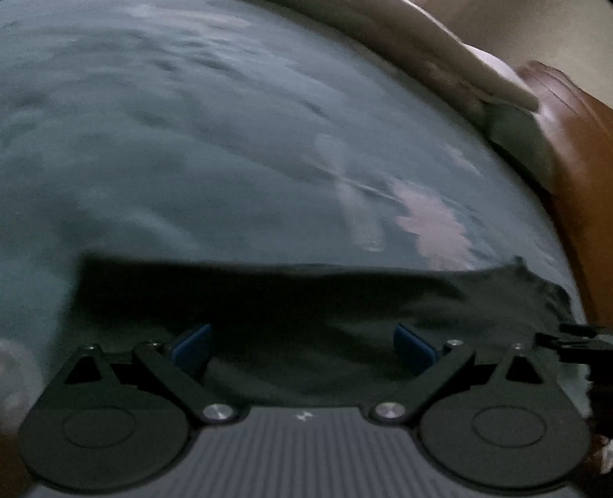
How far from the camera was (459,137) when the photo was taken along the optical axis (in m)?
0.65

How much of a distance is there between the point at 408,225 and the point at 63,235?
0.31 m

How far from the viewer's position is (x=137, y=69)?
0.23m

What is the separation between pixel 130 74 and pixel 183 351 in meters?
0.28

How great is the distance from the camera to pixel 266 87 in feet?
1.02

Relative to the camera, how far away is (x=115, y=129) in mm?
186

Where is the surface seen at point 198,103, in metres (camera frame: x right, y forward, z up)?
(-0.103, 0.243, 0.140)

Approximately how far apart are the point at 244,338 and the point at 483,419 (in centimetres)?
13.4

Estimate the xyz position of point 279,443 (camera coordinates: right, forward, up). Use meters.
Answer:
(-0.005, 0.050, -0.039)

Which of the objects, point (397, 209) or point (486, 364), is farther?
point (397, 209)

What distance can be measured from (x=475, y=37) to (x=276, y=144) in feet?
8.74

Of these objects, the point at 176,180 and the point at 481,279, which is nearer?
the point at 176,180

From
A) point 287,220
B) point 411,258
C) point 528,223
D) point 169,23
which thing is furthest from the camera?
point 528,223

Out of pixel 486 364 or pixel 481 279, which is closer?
pixel 486 364

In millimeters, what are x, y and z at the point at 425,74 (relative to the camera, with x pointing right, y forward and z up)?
(396, 796, 583)

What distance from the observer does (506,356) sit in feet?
0.25

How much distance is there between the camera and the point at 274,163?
9.72 inches

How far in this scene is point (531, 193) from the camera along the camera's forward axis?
0.87m

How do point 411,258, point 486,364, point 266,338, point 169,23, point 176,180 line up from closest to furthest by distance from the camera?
point 486,364, point 266,338, point 176,180, point 411,258, point 169,23

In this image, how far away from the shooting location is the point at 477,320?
267 millimetres

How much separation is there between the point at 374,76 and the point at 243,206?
0.54 meters

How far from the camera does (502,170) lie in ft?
2.40

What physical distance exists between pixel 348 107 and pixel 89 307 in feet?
1.30
